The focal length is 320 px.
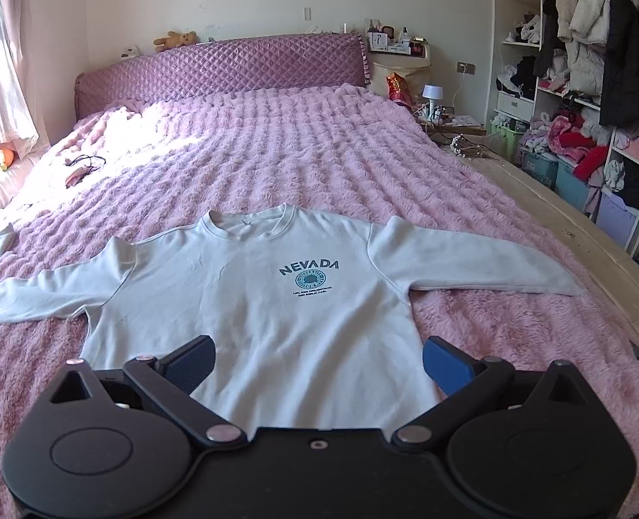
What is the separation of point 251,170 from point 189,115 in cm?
83.9

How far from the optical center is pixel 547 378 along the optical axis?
0.07m

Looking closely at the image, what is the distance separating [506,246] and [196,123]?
1463mm

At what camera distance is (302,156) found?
0.97 meters

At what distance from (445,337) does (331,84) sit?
72.80 inches

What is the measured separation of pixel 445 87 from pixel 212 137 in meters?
1.91

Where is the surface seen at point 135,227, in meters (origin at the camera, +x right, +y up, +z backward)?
(-0.409, 0.073, -0.634)

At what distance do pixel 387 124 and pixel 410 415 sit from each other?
51.52 inches

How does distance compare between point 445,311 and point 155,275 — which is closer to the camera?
point 445,311

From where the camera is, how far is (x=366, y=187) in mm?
768

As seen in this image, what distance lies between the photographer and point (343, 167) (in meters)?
0.90

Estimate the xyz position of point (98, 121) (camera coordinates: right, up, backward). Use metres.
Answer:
(-1.196, 0.755, -1.327)

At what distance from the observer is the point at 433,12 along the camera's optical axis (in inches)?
70.84

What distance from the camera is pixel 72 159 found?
112.1 centimetres

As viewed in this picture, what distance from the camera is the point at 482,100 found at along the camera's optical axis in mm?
2265

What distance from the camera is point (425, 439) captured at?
0.05 metres

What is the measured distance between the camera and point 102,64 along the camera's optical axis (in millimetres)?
1573

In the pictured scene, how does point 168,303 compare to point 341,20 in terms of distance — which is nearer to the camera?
point 168,303

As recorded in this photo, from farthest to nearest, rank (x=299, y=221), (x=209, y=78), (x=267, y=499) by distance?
(x=209, y=78) > (x=299, y=221) > (x=267, y=499)

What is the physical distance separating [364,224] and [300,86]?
153.6cm

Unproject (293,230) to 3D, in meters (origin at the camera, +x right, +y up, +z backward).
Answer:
(-0.049, 0.055, -0.601)

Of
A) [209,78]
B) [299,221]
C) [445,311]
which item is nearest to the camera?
[445,311]

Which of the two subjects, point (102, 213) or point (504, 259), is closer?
point (504, 259)
